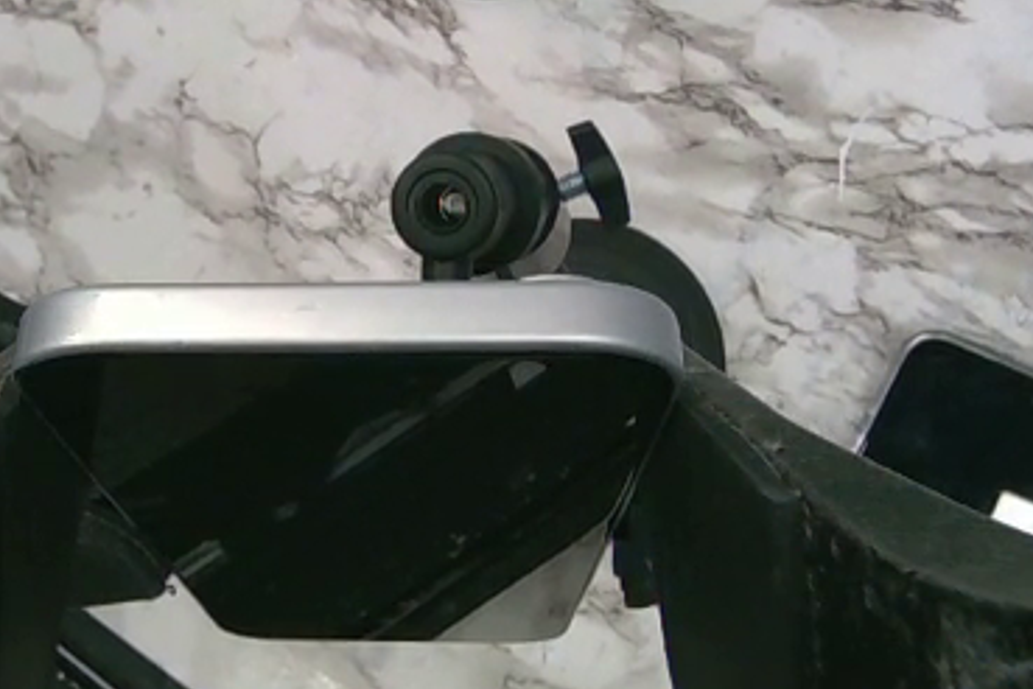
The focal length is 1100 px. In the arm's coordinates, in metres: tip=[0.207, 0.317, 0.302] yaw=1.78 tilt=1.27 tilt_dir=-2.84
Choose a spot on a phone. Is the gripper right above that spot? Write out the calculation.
Phone: pixel (351, 460)
Spot straight below the gripper: (357, 367)
Gap right in the image ≈ 0.002 m
Gap up in the image ≈ -0.014 m
Image right, in the arm's axes = (cos(yaw), sin(yaw)) = (cos(1.78), sin(1.78)) = (-0.208, 0.978)
Image up, in the arm's axes = (-sin(yaw), cos(yaw)) = (-0.978, -0.208)
Move = gap right × image right + gap up × image up = 0.002 × (-0.208, 0.978) + (-0.014) × (-0.978, -0.208) = (0.013, 0.005) m
New position = tip + move = (0.207, 0.317) + (0.013, 0.005) = (0.220, 0.322) m
Distance to move = √(0.013² + 0.005²) = 0.014 m
Lined up (within 0.02 m)? 0.014 < 0.02, so yes
